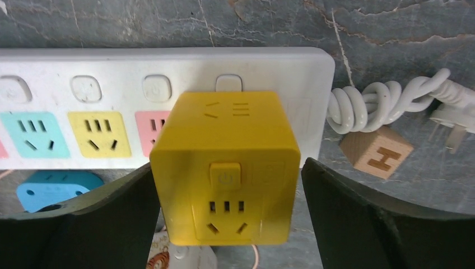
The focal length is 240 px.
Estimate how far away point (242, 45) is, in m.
0.158
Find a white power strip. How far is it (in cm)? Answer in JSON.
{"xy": [58, 81], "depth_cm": 13.8}
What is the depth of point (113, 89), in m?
0.141
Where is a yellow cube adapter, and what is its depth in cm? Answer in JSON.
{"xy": [224, 154], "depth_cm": 9.4}
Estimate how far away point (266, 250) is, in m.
0.259
